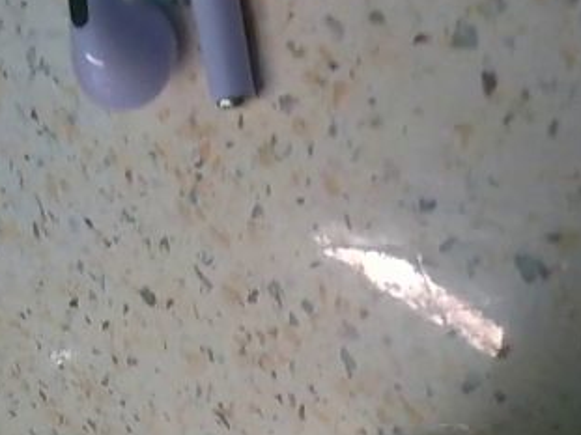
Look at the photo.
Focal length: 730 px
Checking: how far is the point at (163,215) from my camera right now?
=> 12 cm
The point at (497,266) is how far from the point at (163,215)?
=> 6 cm
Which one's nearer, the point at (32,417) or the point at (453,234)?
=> the point at (453,234)
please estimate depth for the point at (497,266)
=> 8 cm
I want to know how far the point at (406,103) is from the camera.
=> 9 cm
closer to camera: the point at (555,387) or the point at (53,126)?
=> the point at (555,387)
